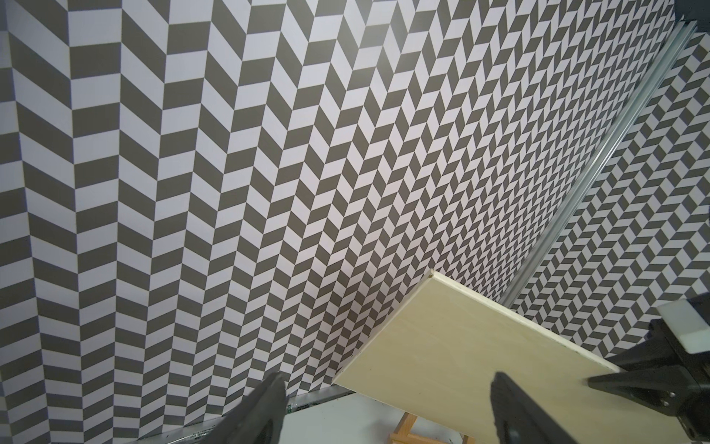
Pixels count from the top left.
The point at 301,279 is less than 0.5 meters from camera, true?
yes
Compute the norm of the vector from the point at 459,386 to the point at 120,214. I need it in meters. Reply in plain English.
Straight line: 0.415 meters.
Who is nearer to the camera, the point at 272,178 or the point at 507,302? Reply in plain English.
The point at 272,178 is closer to the camera.
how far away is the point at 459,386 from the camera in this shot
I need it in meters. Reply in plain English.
The depth is 0.325 meters.
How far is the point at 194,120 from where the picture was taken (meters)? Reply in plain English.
It's about 0.217 meters away.
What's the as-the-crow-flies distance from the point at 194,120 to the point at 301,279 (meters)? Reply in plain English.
Around 0.226 meters.
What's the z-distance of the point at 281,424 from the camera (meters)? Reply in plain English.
Its depth is about 0.089 meters.
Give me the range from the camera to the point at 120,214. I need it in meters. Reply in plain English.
Looks like 0.224 meters.
